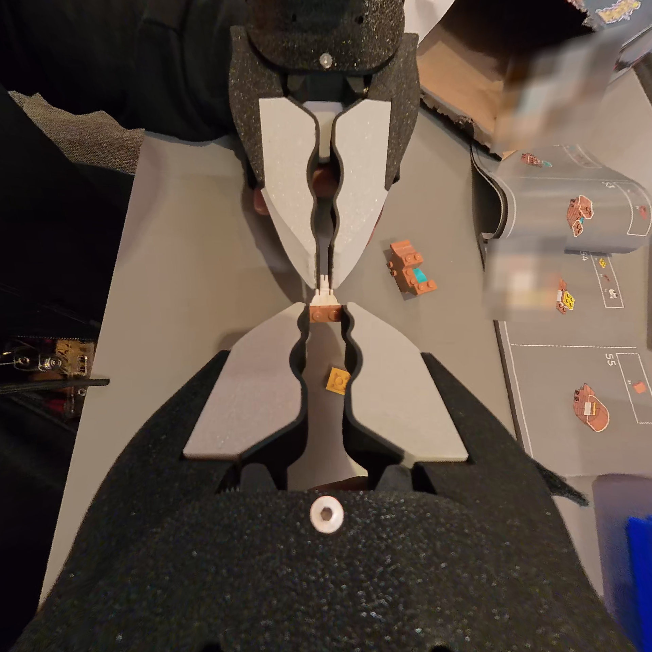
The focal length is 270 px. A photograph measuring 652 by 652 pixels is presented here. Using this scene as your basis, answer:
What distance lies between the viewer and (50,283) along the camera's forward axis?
18.2cm

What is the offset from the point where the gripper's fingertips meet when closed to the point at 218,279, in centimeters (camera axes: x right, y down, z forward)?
(-8.3, -2.6, 6.6)

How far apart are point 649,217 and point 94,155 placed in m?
1.716

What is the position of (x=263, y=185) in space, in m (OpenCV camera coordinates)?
(-0.031, -0.069, 0.135)

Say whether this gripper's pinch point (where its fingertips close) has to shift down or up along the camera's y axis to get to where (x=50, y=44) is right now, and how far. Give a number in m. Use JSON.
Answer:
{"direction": "up", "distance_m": 0.204}

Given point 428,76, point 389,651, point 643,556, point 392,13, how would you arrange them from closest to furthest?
point 389,651 < point 392,13 < point 643,556 < point 428,76

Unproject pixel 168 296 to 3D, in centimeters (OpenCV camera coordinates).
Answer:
(-11.6, -2.2, 20.1)

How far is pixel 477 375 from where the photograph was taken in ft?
0.691

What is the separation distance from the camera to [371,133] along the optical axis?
5.23 inches

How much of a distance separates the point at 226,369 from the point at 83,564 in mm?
49

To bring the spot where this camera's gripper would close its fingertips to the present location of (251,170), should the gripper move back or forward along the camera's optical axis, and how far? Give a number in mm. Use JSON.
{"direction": "forward", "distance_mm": 94}

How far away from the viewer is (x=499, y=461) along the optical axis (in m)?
0.063

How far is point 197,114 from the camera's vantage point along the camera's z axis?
224 millimetres

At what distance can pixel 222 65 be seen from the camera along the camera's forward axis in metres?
0.194

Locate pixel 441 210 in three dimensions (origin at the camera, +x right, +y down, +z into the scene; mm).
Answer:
(108, -107, 254)

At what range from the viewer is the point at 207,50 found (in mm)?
189

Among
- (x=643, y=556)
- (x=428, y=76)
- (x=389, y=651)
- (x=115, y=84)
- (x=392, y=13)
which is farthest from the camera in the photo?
(x=428, y=76)

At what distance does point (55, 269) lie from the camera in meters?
0.186

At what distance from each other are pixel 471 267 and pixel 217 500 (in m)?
0.253

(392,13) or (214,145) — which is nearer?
(392,13)

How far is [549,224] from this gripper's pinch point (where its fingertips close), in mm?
207

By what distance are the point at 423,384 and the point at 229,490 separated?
2.31 inches

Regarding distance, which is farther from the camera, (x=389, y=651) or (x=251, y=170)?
(x=251, y=170)

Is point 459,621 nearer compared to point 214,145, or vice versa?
point 459,621

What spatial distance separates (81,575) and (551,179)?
0.350m

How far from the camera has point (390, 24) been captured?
0.126 m

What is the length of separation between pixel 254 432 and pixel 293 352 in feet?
0.106
